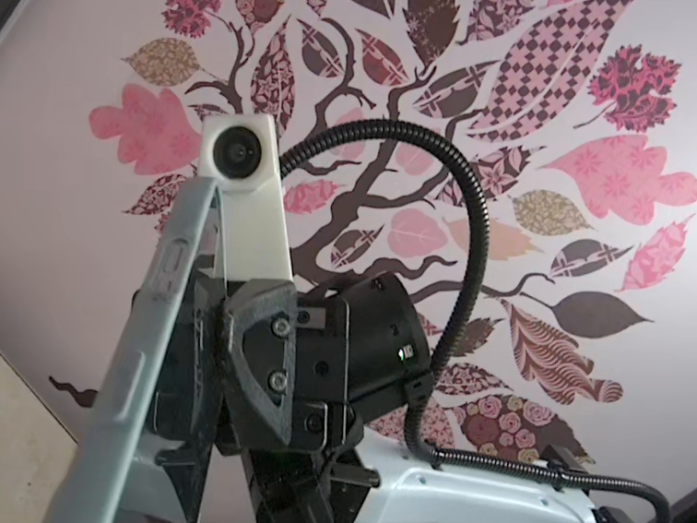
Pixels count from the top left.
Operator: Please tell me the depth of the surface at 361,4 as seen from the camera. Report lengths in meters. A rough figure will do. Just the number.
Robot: 0.81
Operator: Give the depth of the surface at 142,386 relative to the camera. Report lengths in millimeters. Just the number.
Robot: 106
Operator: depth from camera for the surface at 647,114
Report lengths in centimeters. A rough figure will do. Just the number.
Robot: 81
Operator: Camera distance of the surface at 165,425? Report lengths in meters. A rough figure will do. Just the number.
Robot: 0.13
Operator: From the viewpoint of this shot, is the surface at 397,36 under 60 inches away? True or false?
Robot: True
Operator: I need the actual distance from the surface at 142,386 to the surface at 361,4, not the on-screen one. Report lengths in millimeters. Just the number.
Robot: 770
